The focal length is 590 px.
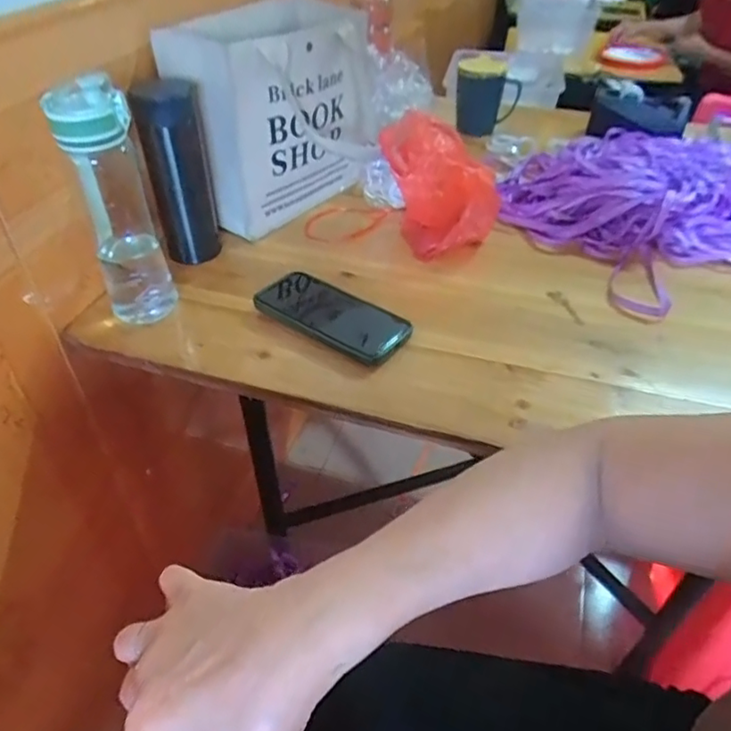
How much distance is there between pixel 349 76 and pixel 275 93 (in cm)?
11.5

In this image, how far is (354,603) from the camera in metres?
0.288

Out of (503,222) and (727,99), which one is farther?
(727,99)

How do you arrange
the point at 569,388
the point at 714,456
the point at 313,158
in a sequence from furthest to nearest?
the point at 313,158, the point at 569,388, the point at 714,456

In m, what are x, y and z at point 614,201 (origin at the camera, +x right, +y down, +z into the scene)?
(0.305, -0.202, 0.724)

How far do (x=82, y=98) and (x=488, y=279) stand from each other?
452 millimetres

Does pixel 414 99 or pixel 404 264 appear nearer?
pixel 404 264

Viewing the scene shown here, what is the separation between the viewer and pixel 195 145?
66.9 cm

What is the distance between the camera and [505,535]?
32.7 cm

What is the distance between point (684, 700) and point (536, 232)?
1.747 ft

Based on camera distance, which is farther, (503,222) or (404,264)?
(503,222)

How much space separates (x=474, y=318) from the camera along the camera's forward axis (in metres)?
0.638

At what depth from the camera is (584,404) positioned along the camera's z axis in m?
0.544

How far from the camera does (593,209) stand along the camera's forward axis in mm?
742

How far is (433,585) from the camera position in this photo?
1.011 feet

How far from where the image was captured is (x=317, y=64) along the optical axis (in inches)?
28.07

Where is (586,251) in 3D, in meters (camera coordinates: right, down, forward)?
(0.271, -0.140, 0.726)

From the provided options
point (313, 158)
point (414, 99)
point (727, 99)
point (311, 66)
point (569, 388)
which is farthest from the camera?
point (727, 99)

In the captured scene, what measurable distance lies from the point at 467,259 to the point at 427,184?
0.358 ft

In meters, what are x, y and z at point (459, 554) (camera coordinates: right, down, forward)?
(0.051, 0.102, 0.319)

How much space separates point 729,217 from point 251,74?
23.69 inches

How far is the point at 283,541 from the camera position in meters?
1.136

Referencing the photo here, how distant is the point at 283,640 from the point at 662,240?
26.56 inches
